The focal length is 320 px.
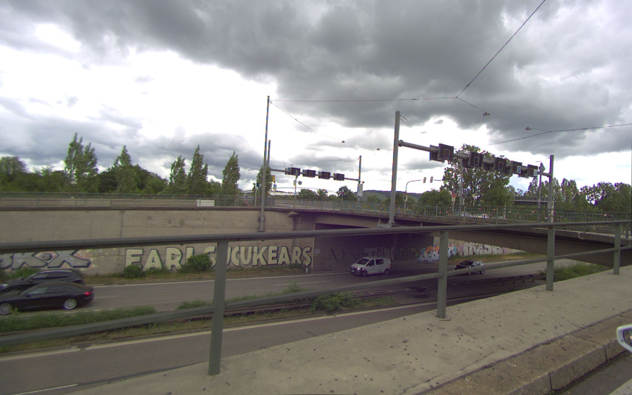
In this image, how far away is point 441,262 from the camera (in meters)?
46.8

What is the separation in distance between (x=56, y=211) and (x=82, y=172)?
11.4m

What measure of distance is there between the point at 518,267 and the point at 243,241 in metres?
37.9

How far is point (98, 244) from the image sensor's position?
91.8 feet

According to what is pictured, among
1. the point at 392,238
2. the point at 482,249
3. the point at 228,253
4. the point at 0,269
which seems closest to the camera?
the point at 0,269

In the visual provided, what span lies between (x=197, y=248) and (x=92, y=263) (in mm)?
8600

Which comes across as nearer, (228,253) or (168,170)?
(228,253)

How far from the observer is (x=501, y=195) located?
7973cm

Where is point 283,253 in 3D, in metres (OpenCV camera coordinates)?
(-3.91, 5.86, 36.85)

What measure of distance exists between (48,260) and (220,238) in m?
13.7

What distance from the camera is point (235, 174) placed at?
44.9 metres

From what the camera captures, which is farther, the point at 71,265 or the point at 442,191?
the point at 442,191

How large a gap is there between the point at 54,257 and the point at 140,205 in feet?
24.2

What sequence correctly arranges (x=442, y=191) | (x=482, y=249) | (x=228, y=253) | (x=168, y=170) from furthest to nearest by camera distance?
(x=442, y=191) → (x=482, y=249) → (x=168, y=170) → (x=228, y=253)

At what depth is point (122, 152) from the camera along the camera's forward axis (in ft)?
128

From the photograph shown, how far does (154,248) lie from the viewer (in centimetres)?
3024

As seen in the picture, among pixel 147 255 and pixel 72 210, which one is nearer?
pixel 72 210

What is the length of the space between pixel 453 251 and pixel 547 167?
65.4 ft

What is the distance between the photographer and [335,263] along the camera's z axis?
40.1 m

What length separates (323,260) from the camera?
3916 centimetres

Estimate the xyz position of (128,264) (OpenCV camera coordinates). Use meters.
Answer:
(-16.64, 5.46, 28.46)

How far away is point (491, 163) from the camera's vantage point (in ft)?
104

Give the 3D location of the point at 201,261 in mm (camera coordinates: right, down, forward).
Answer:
(-11353, 5745, 31603)
